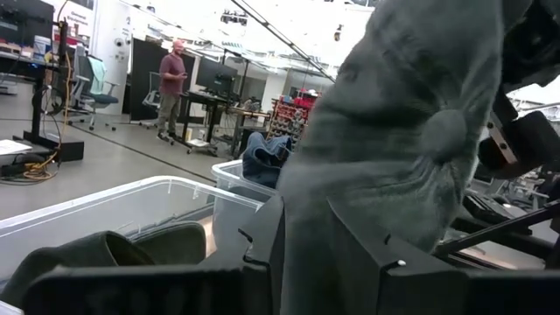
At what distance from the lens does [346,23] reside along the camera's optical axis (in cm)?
489.4

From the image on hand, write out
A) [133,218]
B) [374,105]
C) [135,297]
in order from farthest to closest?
[133,218], [374,105], [135,297]

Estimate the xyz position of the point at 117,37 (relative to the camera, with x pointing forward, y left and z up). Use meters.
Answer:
(4.788, 2.814, 2.096)

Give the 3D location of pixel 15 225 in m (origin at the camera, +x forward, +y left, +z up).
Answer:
(0.277, 0.263, -0.064)

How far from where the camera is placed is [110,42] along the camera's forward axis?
471.4 cm

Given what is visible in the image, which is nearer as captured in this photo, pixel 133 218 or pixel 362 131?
pixel 362 131

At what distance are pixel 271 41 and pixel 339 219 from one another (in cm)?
552.1

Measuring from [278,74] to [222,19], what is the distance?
1.410 m

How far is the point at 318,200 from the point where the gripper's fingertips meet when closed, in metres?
0.007

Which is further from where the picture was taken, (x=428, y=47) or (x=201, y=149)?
(x=201, y=149)

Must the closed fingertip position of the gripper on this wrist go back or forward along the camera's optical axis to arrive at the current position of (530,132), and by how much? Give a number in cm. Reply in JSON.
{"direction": "forward", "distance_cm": 10.5}

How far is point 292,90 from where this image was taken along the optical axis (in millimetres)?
5332

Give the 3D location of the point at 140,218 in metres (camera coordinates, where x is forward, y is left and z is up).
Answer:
(0.402, 0.203, -0.083)

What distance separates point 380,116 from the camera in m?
0.122

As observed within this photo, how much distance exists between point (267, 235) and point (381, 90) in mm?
83

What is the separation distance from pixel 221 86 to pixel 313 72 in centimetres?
180.0

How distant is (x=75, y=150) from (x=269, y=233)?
11.674 ft

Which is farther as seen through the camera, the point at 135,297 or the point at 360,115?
the point at 360,115

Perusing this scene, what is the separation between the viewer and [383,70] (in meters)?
0.121

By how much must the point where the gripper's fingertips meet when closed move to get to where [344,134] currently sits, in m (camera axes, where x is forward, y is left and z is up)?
(0.018, -0.018, 0.031)

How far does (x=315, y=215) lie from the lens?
11.0cm

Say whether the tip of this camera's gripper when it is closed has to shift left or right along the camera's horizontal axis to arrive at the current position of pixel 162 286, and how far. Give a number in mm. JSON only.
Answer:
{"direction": "left", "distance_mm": 26}

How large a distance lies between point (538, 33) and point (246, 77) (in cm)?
540.5

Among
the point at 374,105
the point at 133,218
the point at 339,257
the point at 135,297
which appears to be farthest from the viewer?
the point at 133,218

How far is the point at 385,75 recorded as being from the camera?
0.121 m

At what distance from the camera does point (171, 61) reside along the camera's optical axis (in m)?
4.464

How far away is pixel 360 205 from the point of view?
112 mm
